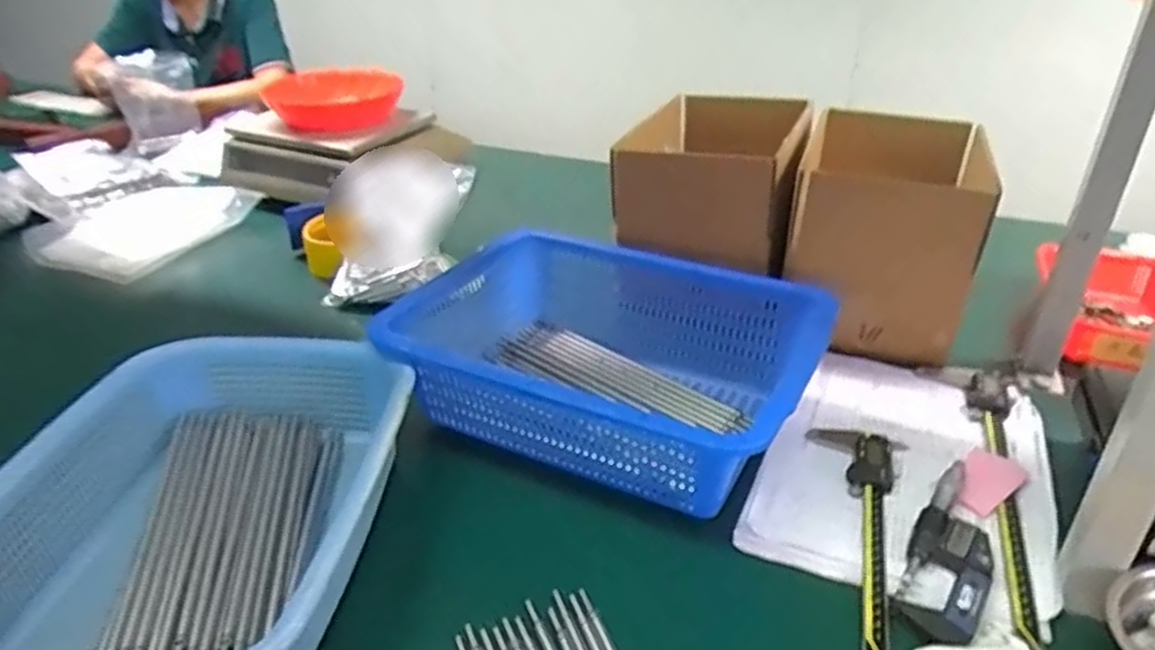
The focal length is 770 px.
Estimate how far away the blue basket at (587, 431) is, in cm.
69.4
